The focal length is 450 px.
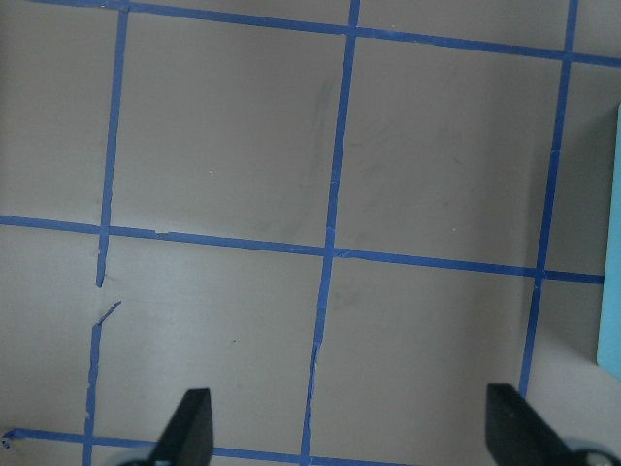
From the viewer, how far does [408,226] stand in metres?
0.501

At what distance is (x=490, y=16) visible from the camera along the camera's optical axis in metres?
0.488

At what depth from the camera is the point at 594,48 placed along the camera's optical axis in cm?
49.3

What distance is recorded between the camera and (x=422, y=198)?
1.639 ft

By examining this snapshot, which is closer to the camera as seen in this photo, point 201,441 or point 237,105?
point 201,441

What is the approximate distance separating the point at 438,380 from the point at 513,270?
151mm

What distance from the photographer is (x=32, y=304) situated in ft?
1.634

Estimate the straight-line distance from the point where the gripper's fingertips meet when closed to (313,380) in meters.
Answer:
0.367

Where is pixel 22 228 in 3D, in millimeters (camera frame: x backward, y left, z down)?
(-492, 317, -5)

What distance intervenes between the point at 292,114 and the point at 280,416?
13.36 inches

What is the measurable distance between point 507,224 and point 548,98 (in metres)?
0.145

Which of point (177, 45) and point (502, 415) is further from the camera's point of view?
point (177, 45)

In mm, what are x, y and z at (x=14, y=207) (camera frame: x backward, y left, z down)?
(-490, 326, -28)

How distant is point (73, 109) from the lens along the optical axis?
485mm

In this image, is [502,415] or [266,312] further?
[266,312]

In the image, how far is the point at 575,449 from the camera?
1.719 feet

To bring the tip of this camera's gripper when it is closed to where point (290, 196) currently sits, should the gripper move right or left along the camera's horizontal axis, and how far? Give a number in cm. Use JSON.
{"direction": "left", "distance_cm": 3.6}

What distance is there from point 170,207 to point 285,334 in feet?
0.624

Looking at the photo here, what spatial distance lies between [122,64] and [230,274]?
253mm

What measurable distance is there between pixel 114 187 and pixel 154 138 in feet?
0.228

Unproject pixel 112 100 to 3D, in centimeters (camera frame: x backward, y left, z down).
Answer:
(-48.5, 21.6, -14.3)

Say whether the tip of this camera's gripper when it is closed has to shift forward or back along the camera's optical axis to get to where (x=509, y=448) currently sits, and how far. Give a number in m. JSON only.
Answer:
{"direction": "back", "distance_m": 0.032}

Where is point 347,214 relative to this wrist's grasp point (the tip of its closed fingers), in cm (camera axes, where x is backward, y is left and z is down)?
(-33.9, -2.7, -7.9)

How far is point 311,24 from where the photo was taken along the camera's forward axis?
485 millimetres

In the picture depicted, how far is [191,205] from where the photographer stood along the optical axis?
49.5 cm
